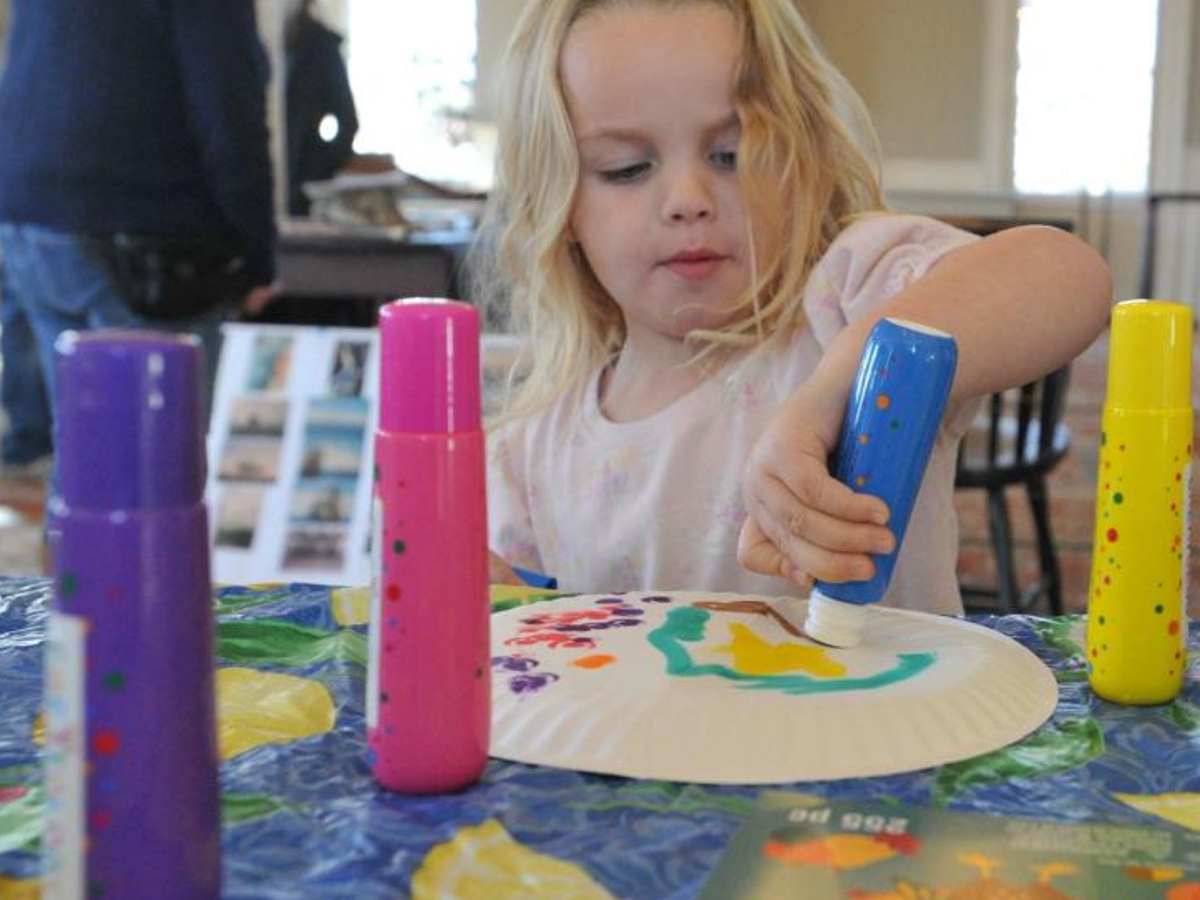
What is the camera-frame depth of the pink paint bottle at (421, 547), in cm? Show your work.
Edges: (431, 298), (427, 793)
Real size across the view ≈ 15.1 cm
Size in pixels = √((431 - 427)² + (793 - 298)²) = 495 px
Focal length ≈ 1410 px
Distance = focal length × real size / size in pixels = 1410 × 15.1 / 495 = 43.0 cm
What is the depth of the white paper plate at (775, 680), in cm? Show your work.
Edges: (490, 687), (1060, 691)
Real size across the view ≈ 22.1 cm
Size in pixels = √((1060 - 490)² + (691 - 687)²) = 570 px
Distance = focal length × real size / size in pixels = 1410 × 22.1 / 570 = 54.7 cm
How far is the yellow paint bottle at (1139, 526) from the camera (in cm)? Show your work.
Edges: (1147, 300), (1134, 705)
Real size across the view ≈ 15.7 cm
Size in pixels = √((1147 - 1134)² + (705 - 300)²) = 405 px
Distance = focal length × real size / size in pixels = 1410 × 15.7 / 405 = 54.7 cm
